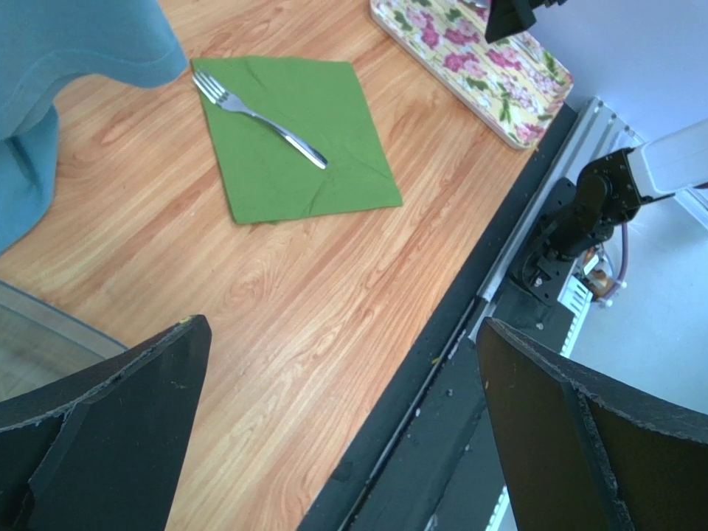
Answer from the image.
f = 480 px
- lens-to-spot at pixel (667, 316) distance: 66.1 centimeters
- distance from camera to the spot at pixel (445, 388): 49.2 centimeters
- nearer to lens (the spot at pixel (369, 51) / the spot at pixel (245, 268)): the spot at pixel (245, 268)
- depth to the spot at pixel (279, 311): 45.5 centimeters
